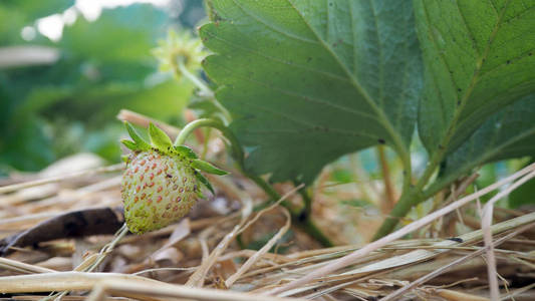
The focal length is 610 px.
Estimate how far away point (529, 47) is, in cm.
15.6
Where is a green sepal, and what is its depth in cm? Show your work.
Location: (207, 168)
Endpoints: (192, 162), (227, 174)
Size in pixels = sqrt((227 - 192)^2 + (174 - 162)^2) = 37 px
Real size: about 1.0 cm
Depth = focal length * real size / size in pixels = 610 * 1.0 / 37 = 16.5 cm
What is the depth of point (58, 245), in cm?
19.6
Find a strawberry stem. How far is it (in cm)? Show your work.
Location: (256, 179)
Endpoints: (190, 122), (332, 245)
Size in pixels = sqrt((332 - 190)^2 + (245 - 122)^2) = 188 px
Real size: about 6.1 cm
Depth = focal length * real size / size in pixels = 610 * 6.1 / 188 = 19.8 cm
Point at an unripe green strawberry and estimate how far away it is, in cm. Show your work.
Location: (160, 181)
Endpoints: (147, 231), (170, 139)
Size in pixels = sqrt((170 - 147)^2 + (231 - 139)^2) = 95 px
Real size: about 2.5 cm
Depth = focal length * real size / size in pixels = 610 * 2.5 / 95 = 16.1 cm
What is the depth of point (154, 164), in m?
0.162
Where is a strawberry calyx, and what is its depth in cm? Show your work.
Location: (171, 151)
Endpoints: (124, 124), (223, 175)
Size in pixels = sqrt((223 - 124)^2 + (175 - 124)^2) = 111 px
Real size: about 3.0 cm
Depth = focal length * real size / size in pixels = 610 * 3.0 / 111 = 16.5 cm
